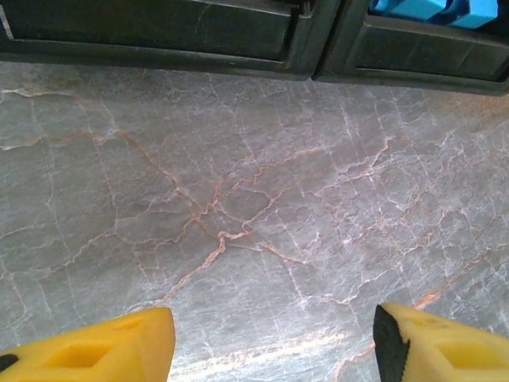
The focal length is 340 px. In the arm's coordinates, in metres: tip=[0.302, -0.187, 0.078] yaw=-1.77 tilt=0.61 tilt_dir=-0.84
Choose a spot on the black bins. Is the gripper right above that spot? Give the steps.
Black bins: pixel (171, 31)
Where the gripper would land: (218, 277)
Error right in the image ≈ -0.024 m
Error up in the image ≈ 0.092 m
Image right, in the arm's axes = (cos(yaw), sin(yaw)) = (cos(-1.77), sin(-1.77)) = (-0.198, -0.980)
Image up, in the arm's axes = (-sin(yaw), cos(yaw)) = (0.980, -0.198)
Move = error right × image right + error up × image up = -0.024 × (-0.198, -0.980) + 0.092 × (0.980, -0.198) = (0.095, 0.005) m
New position = tip + move = (0.302, -0.187) + (0.095, 0.005) = (0.397, -0.182) m
Length of the move = √(0.095² + 0.005²) = 0.095 m
Lined up (within 0.02 m)? 0.095 ≥ 0.02, so no
